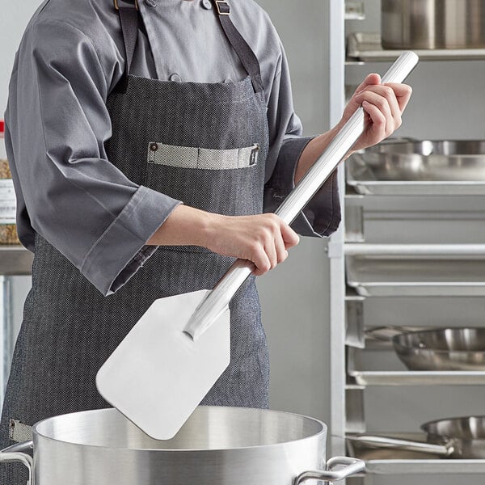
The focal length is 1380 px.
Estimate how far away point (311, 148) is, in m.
2.486
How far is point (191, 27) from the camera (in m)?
2.383
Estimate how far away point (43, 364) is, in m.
2.313
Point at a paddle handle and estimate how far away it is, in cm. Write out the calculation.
Location: (293, 204)
Endpoints: (189, 333), (412, 54)
Apparent size = √((412 − 189)² + (333 − 54)²) = 357 px
True size ≈ 52.1 cm
Distance = focal length × true size / apparent size = 1380 × 52.1 / 357 = 201.4 cm
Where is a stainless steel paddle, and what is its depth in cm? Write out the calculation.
Location: (203, 320)
Endpoints: (125, 414), (413, 55)
Apparent size = √((413 − 125)² + (414 − 55)²) = 460 px
True size ≈ 61.8 cm
Distance = focal length × true size / apparent size = 1380 × 61.8 / 460 = 185.4 cm
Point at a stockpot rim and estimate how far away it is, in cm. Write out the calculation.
Location: (195, 449)
Endpoints: (32, 432), (326, 432)
Apparent size = 326 − 32 = 294 px
True size ≈ 38.3 cm
Distance = focal length × true size / apparent size = 1380 × 38.3 / 294 = 179.8 cm
